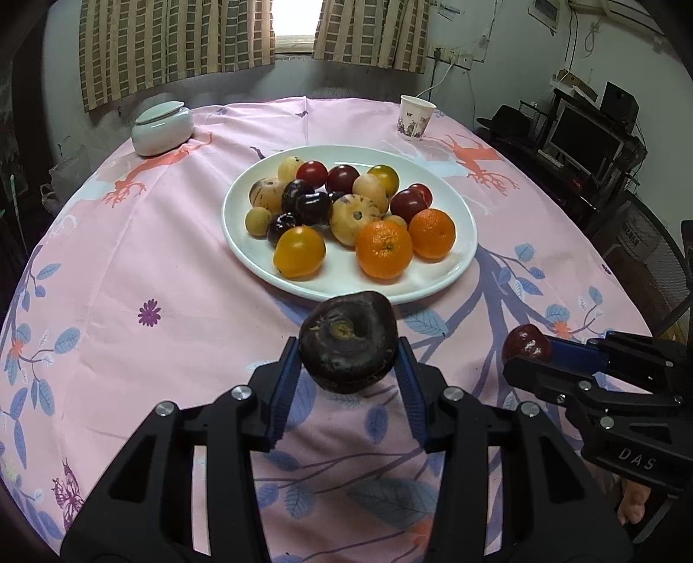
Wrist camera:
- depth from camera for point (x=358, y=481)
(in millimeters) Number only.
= 123
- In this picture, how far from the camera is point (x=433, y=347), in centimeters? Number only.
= 19.2
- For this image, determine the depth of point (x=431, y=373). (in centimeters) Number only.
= 9.1
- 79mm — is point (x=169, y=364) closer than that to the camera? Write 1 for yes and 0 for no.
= 0
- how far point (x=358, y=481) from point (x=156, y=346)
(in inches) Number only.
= 6.8
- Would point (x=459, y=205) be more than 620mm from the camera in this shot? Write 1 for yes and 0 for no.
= 0
